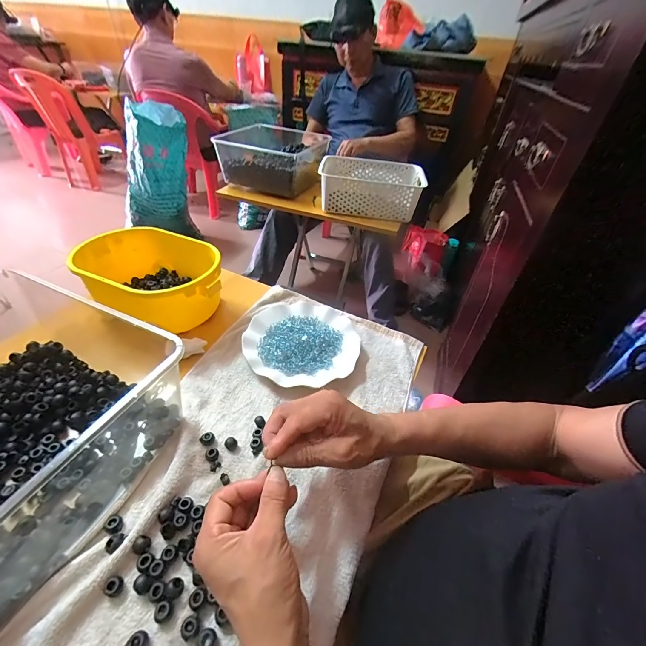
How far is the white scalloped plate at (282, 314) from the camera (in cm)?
52.6
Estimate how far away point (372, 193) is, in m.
0.945
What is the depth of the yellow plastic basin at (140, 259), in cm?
54.4
